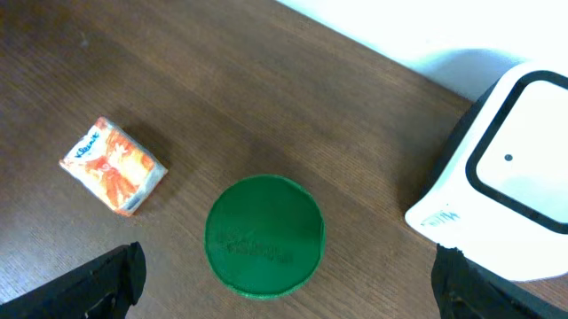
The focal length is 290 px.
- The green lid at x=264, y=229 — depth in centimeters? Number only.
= 15.5
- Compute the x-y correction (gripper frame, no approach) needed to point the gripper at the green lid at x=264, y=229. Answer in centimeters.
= left: 0.9, then down: 2.8
